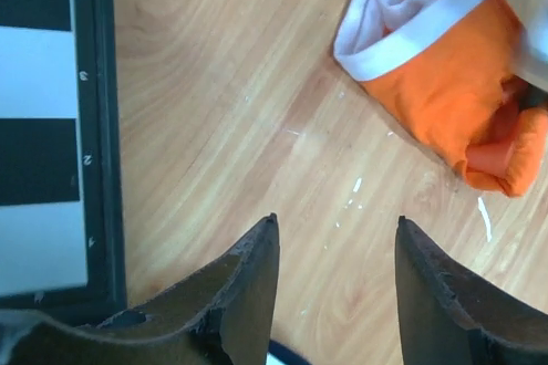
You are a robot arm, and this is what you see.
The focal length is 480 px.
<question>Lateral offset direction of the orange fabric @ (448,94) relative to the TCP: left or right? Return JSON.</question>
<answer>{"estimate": "right"}</answer>
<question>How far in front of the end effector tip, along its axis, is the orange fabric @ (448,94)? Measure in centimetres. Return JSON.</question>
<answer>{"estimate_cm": 13.6}</answer>
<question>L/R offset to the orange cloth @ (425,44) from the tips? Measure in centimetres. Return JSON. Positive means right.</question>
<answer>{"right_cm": 4.7}</answer>
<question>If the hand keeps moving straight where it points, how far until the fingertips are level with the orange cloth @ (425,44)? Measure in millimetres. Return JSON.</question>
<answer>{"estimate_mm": 141}</answer>
